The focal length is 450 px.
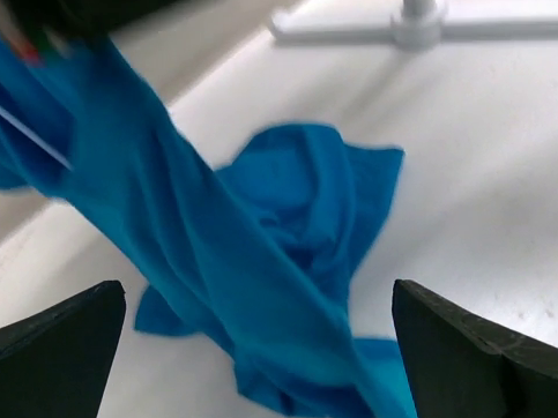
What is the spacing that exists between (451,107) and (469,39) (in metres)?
0.096

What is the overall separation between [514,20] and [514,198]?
19.9 centimetres

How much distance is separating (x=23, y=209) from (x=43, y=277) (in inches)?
5.62

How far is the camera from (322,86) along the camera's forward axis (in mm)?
523

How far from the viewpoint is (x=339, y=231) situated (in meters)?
0.360

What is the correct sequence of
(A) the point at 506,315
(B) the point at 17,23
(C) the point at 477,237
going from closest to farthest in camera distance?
(B) the point at 17,23
(A) the point at 506,315
(C) the point at 477,237

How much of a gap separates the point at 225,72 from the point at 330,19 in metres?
0.149

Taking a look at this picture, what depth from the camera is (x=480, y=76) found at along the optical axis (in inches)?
17.72

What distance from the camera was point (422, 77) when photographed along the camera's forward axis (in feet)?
1.562

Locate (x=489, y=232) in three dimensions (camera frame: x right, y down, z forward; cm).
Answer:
(16.5, 1.9, 35.6)

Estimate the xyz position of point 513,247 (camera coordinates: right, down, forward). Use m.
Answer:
(0.178, 0.030, 0.342)

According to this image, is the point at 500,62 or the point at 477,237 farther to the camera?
the point at 500,62

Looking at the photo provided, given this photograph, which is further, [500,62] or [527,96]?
[500,62]

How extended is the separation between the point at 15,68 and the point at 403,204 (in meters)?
0.312

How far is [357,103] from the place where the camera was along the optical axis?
1.601ft

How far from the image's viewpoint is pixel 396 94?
47.6cm

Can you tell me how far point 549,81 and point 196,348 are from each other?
396 mm

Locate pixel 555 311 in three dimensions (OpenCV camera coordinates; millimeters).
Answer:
(190, 70, 307)

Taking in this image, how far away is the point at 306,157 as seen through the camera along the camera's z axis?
40.1 cm

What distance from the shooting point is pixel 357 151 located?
1.431ft

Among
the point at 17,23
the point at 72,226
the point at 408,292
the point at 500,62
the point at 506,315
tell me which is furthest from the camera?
the point at 72,226

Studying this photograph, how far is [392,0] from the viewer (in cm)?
56.6

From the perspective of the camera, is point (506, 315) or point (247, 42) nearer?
point (506, 315)
